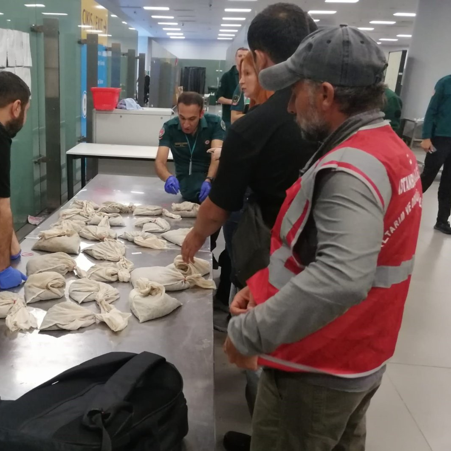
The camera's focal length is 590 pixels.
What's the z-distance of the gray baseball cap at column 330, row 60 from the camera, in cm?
138.3 cm
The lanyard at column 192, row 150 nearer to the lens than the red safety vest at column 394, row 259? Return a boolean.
false
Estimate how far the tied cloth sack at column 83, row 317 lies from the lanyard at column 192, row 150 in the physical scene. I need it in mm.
1863 mm
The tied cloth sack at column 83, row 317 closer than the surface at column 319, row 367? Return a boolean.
false
